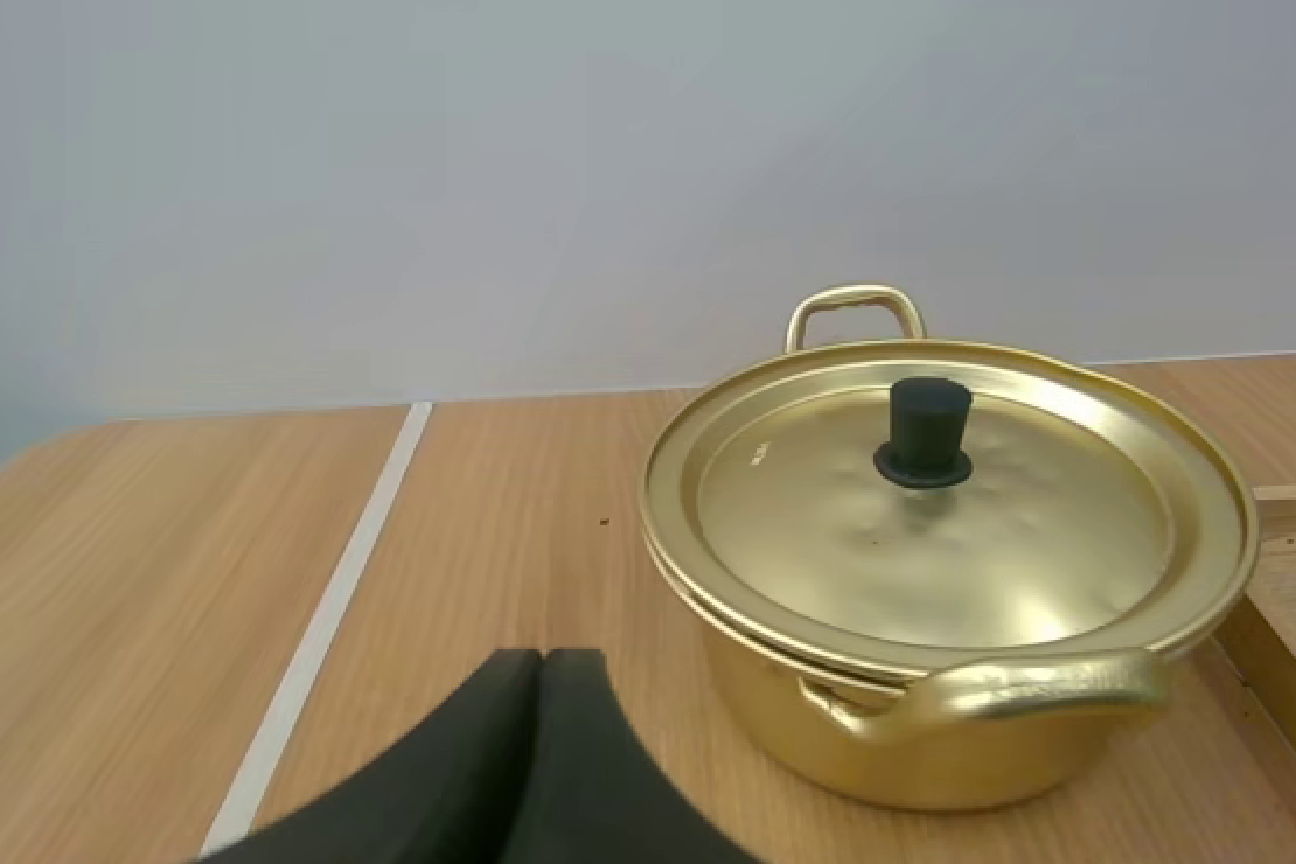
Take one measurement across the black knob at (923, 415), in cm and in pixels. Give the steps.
Real span: about 3.2 cm
Edge pixels: (921, 487), (925, 377)
Apparent span = sqrt((925 - 921)^2 + (487 - 377)^2) = 110 px
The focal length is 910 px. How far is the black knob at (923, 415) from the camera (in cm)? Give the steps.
Distance = focal length * real span / apparent span = 910 * 3.2 / 110 = 26.5 cm
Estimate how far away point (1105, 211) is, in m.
0.422
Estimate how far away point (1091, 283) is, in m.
0.444
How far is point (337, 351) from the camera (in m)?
0.478
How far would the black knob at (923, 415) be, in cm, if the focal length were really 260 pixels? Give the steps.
Distance = focal length * real span / apparent span = 260 * 3.2 / 110 = 7.6 cm
